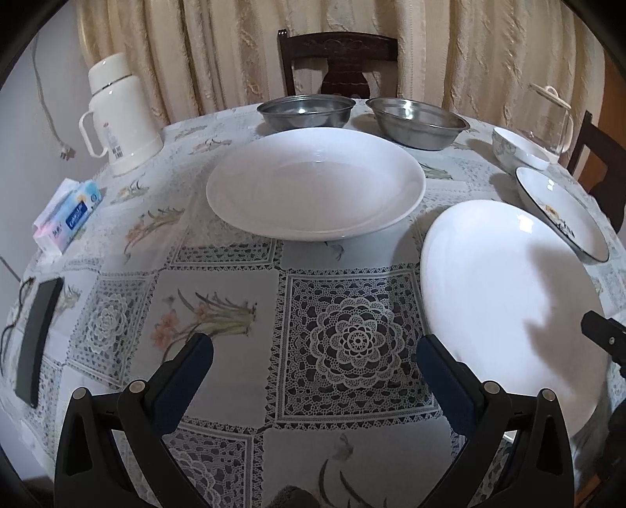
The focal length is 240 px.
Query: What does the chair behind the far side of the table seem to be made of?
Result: It seems to be made of dark wood.
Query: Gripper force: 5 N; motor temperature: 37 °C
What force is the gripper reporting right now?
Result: 5 N
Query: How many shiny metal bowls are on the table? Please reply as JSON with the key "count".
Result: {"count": 2}
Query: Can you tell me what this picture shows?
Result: It shows a table with a patterned lace-style cloth, set with large white dishes, bowls, a white jug and a tissue pack, with dark gripper fingers in the foreground.
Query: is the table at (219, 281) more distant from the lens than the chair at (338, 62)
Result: no
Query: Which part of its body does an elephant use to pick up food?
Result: An elephant uses its trunk to pick up food.
